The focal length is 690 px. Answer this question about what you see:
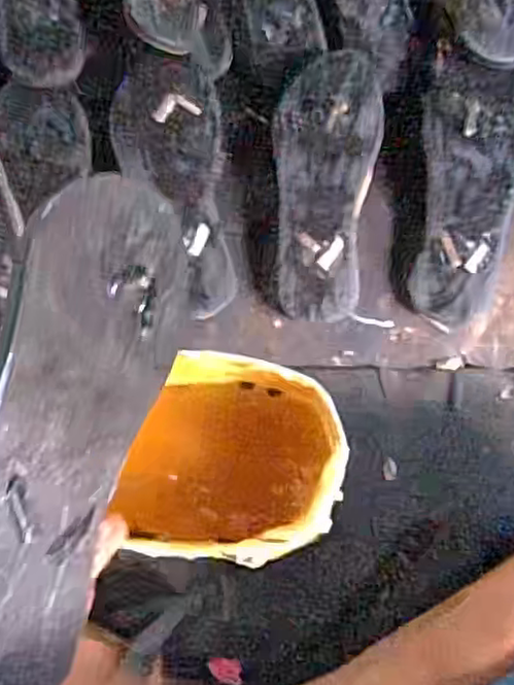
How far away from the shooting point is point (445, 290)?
0.595 meters

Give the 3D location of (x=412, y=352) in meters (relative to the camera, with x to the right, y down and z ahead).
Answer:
(0.135, 0.009, 0.596)

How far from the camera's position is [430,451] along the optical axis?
0.558 m

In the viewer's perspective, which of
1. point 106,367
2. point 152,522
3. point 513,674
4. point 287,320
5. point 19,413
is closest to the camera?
point 19,413

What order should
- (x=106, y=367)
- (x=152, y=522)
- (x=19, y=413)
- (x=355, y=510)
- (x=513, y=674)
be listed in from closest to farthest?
(x=19, y=413), (x=106, y=367), (x=513, y=674), (x=152, y=522), (x=355, y=510)

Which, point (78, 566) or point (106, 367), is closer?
point (78, 566)

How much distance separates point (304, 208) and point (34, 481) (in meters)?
0.398

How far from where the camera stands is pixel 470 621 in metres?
0.423

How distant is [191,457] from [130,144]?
30.1 centimetres

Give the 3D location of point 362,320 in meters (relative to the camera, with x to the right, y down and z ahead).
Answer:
(0.092, -0.019, 0.605)

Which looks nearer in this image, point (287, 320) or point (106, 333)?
point (106, 333)

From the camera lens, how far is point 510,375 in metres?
0.576

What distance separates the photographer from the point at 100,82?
0.645 m

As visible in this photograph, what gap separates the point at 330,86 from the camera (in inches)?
24.68

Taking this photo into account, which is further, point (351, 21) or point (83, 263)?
point (351, 21)

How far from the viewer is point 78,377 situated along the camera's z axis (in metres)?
0.296

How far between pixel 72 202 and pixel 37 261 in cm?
4.0

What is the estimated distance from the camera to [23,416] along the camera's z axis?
27.0 centimetres

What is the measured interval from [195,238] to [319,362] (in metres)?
0.156

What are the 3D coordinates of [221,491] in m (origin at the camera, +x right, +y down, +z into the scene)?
(-0.025, 0.108, 0.499)

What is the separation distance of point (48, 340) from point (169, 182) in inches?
14.51

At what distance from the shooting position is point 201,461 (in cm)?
50.3

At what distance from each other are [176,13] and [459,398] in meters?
0.431
